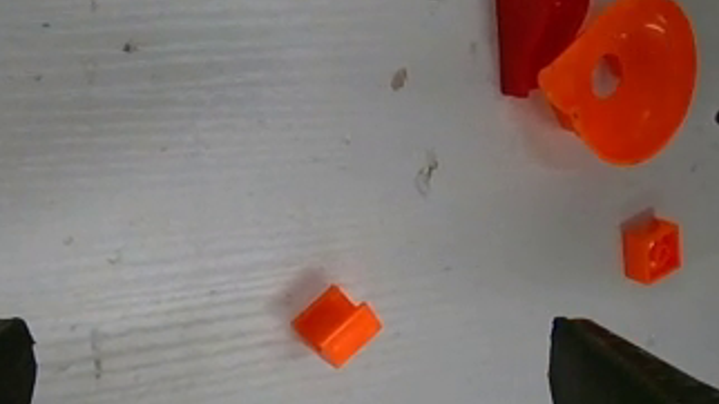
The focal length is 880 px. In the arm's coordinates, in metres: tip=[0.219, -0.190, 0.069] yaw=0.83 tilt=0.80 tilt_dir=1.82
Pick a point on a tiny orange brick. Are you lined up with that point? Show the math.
Tiny orange brick: at (336, 324)
Going straight down, the gripper lands at: (161, 256)
Error right in the picture ≈ 0.039 m
Error up in the picture ≈ -0.021 m
Picture right, in the arm's axes = (cos(yaw), sin(yaw)) = (cos(0.83), sin(0.83)) = (0.675, 0.738)
Picture up, in the arm's axes = (-sin(yaw), cos(yaw)) = (-0.738, 0.675)
Move = error right * picture right + error up * picture up = 0.039 * (0.675, 0.738) + (-0.021) * (-0.738, 0.675) = (0.042, 0.015) m
New position = tip + move = (0.219, -0.190) + (0.042, 0.015) = (0.261, -0.175) m
Distance to move = sqrt(0.042^2 + 0.015^2) = 0.045 m
Lined up (within 0.02 m)? 0.045 >= 0.02, so no
